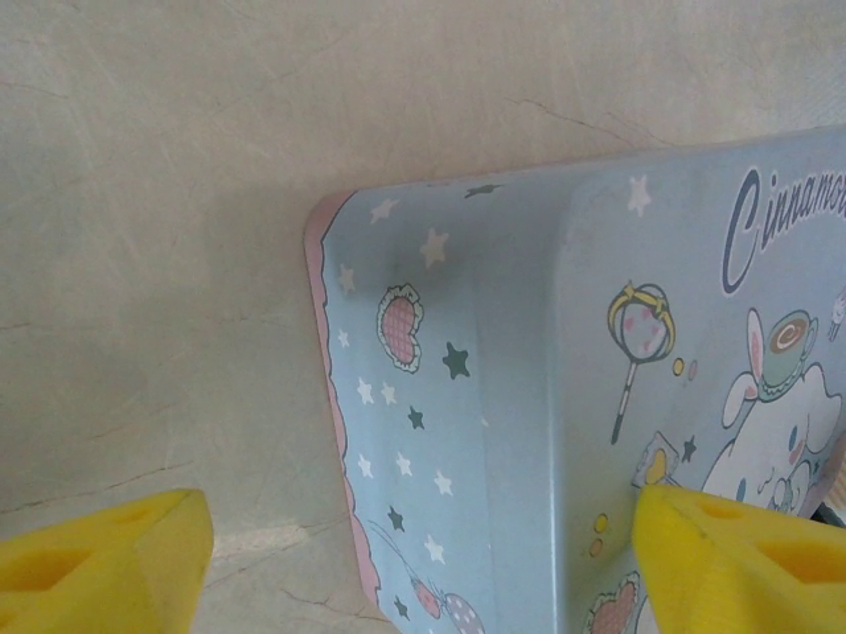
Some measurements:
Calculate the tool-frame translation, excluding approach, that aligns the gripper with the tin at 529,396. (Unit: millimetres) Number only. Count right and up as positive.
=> (+15, +32)
